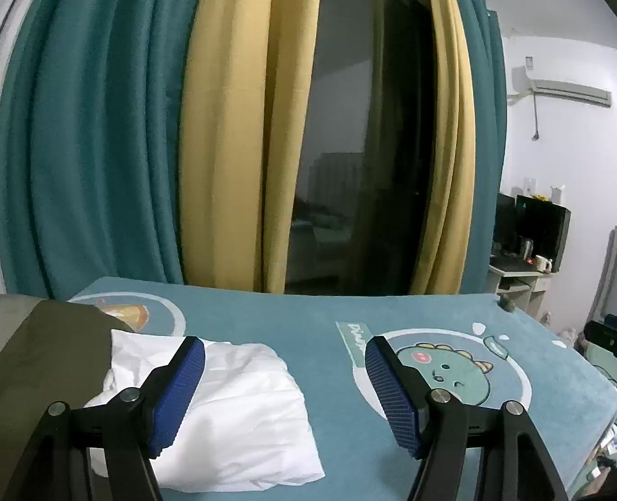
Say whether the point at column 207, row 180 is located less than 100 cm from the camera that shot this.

yes

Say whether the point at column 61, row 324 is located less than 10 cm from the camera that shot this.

no

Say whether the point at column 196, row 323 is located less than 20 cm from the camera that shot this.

no

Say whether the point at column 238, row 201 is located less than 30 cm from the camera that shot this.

no

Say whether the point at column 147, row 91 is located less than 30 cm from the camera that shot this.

no

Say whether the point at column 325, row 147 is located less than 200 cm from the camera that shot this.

yes

